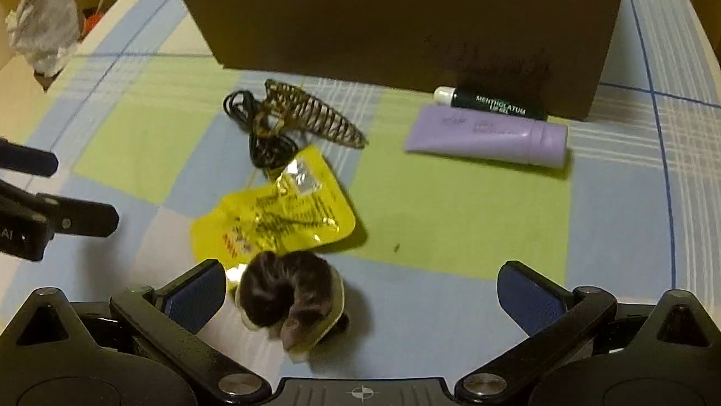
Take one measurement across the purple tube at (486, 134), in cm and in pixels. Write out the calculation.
Actual span ≈ 3.2 cm
Opposite edges: (484, 159), (489, 112)
Apparent span = √((489 - 484)² + (159 - 112)²) = 47 px
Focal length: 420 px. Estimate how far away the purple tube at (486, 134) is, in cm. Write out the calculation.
Depth = focal length · actual span / apparent span = 420 · 3.2 / 47 = 28.6 cm
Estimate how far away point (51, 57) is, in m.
0.974
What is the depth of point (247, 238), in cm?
25.1
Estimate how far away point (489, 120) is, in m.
0.268
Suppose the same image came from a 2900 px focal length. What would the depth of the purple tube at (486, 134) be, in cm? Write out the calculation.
Depth = focal length · actual span / apparent span = 2900 · 3.2 / 47 = 197.4 cm
